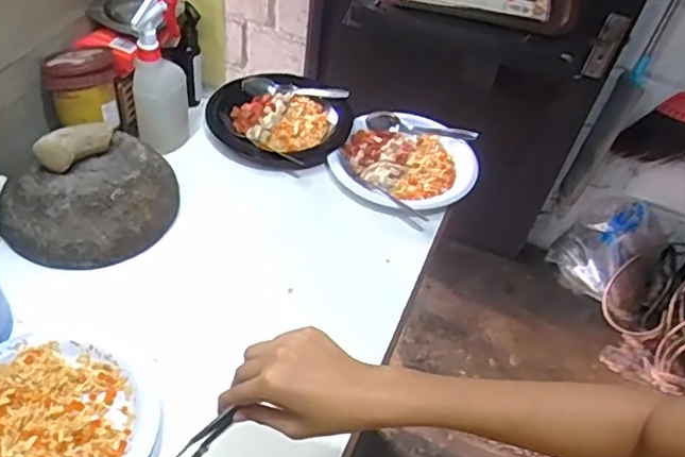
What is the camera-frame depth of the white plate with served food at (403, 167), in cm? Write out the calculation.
Opposite edges: (336, 150), (470, 190)
Physical size across the line of sight ≈ 21.2 cm
Size in the image = √((470 − 336)² + (190 − 150)²) = 140 px
Focal length ≈ 610 px
Depth = focal length × physical size ÷ size in the image = 610 × 21.2 ÷ 140 = 92.4 cm
